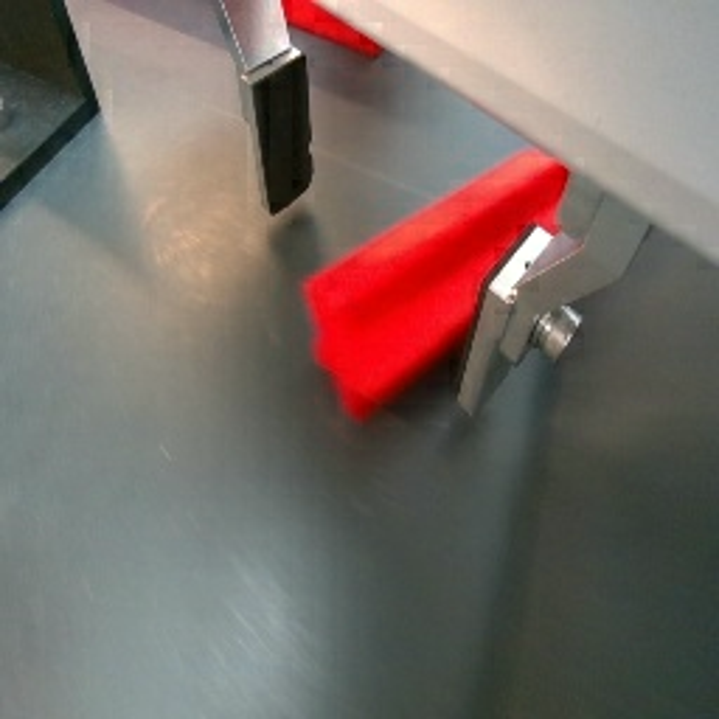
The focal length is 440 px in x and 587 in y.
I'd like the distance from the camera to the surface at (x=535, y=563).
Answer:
4.8 inches
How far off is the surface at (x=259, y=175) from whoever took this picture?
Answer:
6.5 inches
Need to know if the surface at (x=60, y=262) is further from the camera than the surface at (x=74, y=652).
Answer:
yes
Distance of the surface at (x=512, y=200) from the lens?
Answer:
6.1 inches
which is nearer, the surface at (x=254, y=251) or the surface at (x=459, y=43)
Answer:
the surface at (x=459, y=43)
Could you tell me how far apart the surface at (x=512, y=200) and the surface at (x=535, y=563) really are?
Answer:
3.6 inches
